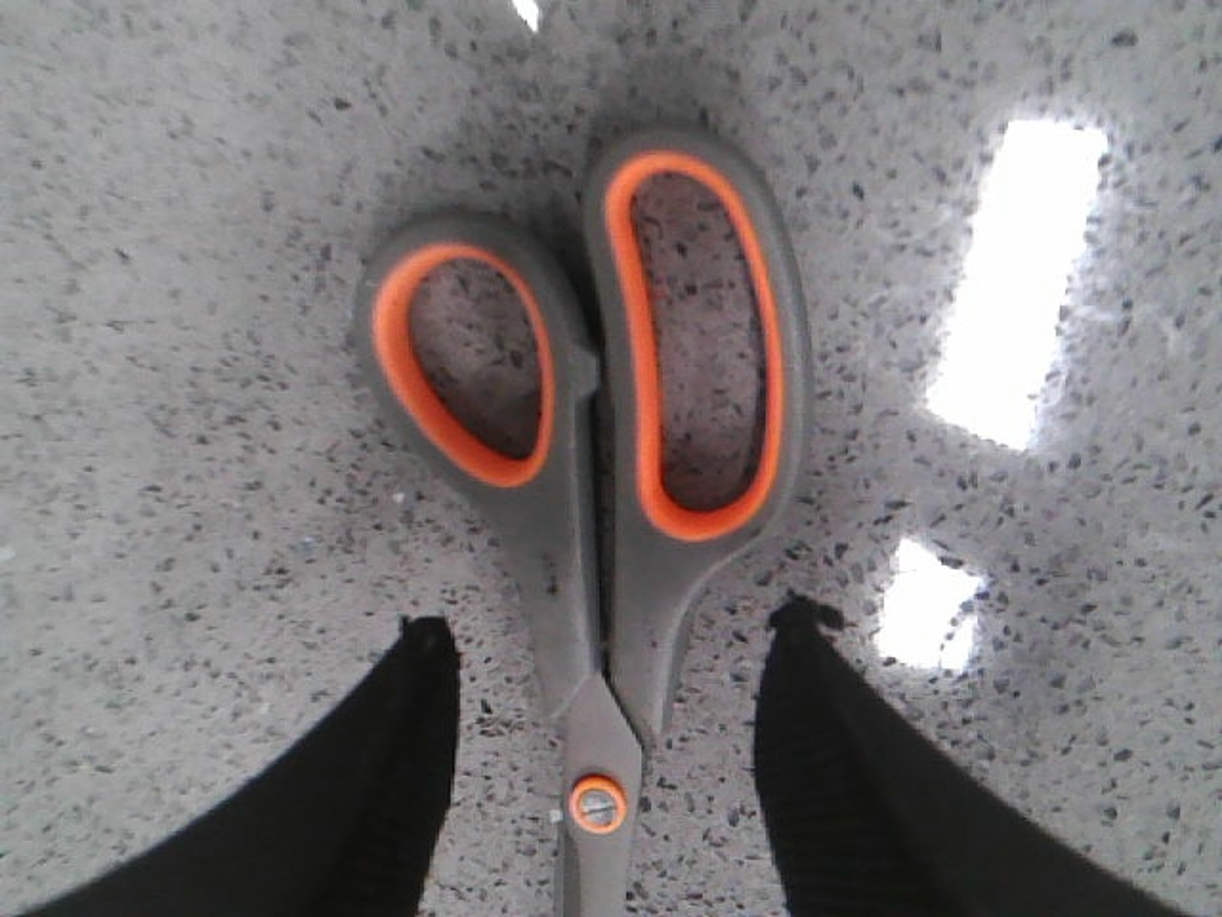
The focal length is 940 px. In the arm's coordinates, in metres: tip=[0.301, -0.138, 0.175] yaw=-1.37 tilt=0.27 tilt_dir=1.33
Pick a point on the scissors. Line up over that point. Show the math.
Scissors: pixel (608, 658)
Going straight down, the gripper lands at: (666, 559)
Error right in the image ≈ -0.009 m
Error up in the image ≈ -0.021 m
Image right, in the arm's axes = (cos(yaw), sin(yaw)) = (cos(-1.37), sin(-1.37)) = (0.199, -0.980)
Image up, in the arm's axes = (-sin(yaw), cos(yaw)) = (0.980, 0.199)
Move = error right × image right + error up × image up = -0.009 × (0.199, -0.980) + (-0.021) × (0.980, 0.199) = (-0.022, 0.005) m
New position = tip + move = (0.301, -0.138) + (-0.022, 0.005) = (0.279, -0.133) m
Distance to move = √((-0.022)² + 0.005²) = 0.023 m
Already lined up (within 0.02 m)? 0.023 ≥ 0.02, so no
